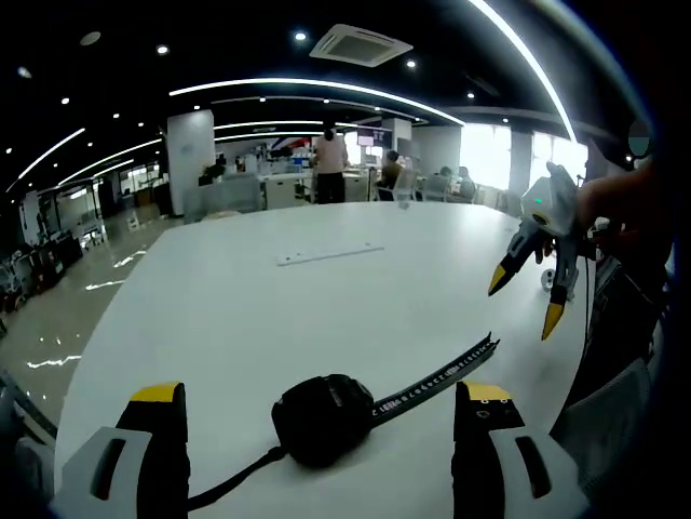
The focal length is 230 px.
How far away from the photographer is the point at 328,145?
2.605 metres

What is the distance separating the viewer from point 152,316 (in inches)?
13.19

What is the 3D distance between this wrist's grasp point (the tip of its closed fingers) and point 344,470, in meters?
0.131

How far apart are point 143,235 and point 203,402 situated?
510.2cm

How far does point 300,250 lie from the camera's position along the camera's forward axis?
60.7 centimetres

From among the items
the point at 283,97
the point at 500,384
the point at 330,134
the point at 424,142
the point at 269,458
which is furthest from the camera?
the point at 424,142

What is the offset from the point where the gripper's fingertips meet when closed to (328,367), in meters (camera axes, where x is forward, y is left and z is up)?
(0.158, 0.006, -0.060)

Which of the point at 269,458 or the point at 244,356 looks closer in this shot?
the point at 269,458

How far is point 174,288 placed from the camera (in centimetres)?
42.7

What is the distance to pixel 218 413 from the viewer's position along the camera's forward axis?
0.200 m

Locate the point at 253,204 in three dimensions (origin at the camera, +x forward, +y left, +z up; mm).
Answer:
(1108, 404, 357)

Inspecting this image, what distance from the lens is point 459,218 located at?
1022 mm

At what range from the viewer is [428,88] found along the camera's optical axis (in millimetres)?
3209

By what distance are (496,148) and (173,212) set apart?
7.676 meters

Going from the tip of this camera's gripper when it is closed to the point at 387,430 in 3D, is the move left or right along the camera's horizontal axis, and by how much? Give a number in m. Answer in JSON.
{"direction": "right", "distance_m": 0.055}

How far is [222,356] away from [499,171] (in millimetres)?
5619

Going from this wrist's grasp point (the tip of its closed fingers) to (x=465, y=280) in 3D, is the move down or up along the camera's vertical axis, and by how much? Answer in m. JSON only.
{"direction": "up", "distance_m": 0.042}

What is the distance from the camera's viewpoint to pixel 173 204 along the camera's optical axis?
4334 millimetres

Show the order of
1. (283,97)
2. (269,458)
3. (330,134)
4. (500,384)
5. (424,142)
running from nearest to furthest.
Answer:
(269,458) < (500,384) < (330,134) < (283,97) < (424,142)

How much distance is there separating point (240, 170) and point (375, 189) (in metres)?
3.650

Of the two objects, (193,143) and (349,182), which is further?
(193,143)

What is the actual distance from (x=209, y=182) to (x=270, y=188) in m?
1.156

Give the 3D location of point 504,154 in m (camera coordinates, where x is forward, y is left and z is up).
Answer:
(3.354, -3.749, 2.574)

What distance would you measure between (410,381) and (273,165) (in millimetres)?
5646

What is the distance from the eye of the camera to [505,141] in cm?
320.3

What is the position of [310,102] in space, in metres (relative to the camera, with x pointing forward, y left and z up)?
(4.591, 0.516, 4.324)

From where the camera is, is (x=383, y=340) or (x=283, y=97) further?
(x=283, y=97)
